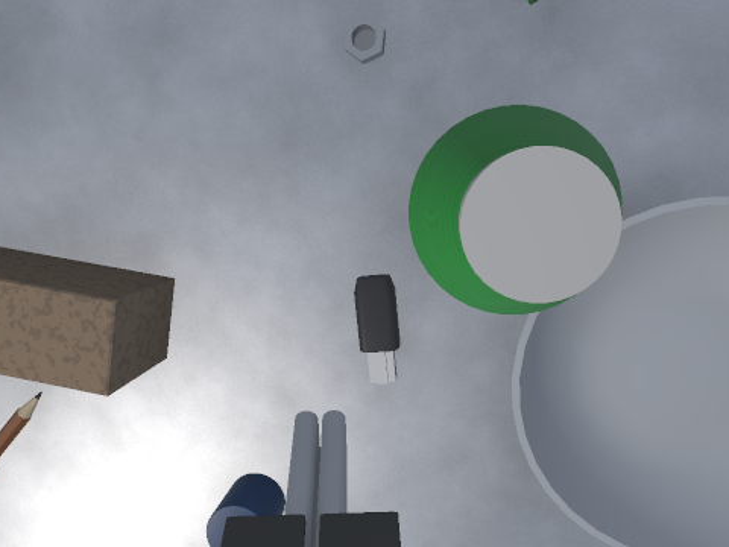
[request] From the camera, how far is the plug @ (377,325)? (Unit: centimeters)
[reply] 26.4
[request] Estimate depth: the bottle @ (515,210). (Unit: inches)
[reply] 4.5
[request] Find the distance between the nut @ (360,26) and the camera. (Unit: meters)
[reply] 0.253
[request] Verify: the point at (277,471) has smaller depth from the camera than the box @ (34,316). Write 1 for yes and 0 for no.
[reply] 0
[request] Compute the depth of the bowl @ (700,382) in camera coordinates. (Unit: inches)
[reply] 10.2
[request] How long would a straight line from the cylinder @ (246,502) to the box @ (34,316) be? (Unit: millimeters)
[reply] 119
